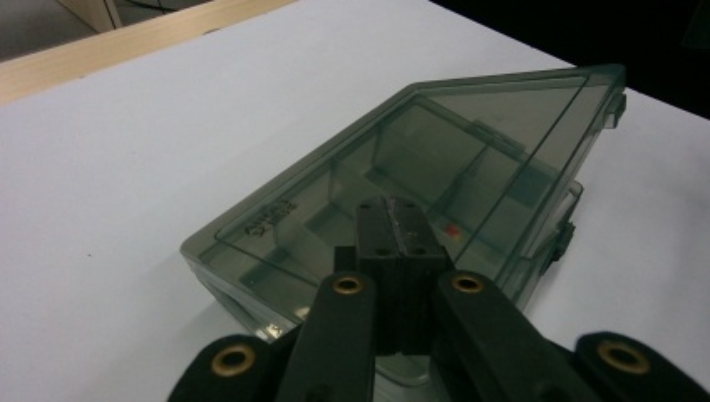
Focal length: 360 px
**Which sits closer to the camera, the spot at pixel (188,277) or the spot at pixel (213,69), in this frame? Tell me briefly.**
The spot at pixel (188,277) is the nearer one.

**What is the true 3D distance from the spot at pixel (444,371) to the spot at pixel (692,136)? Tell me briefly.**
Just about 17.4 inches.

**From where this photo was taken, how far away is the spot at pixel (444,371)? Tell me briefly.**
2.9 inches, roughly.

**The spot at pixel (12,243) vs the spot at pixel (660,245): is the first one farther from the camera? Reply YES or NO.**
NO

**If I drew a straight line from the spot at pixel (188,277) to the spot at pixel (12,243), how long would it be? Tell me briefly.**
Straight line: 4.0 inches.

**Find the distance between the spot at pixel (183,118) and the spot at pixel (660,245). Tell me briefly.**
Around 14.7 inches, point to point.

